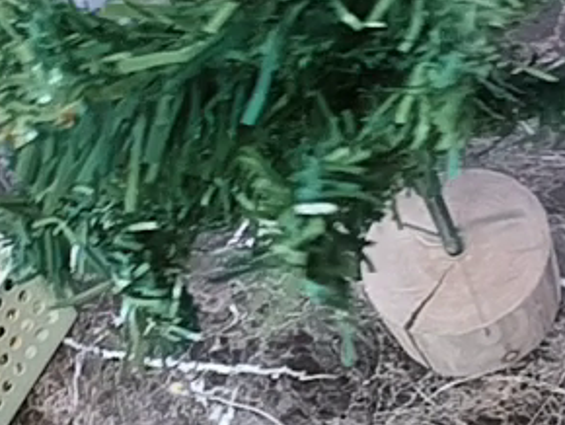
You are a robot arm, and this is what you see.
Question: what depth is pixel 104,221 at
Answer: Roughly 16.1 cm from the viewpoint.

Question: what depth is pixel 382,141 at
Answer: Roughly 12.1 cm from the viewpoint.

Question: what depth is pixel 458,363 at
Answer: Roughly 30.7 cm from the viewpoint.

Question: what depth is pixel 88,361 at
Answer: Roughly 44.1 cm from the viewpoint.

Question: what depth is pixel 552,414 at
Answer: Roughly 28.7 cm from the viewpoint.

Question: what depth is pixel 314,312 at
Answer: Roughly 38.4 cm from the viewpoint.

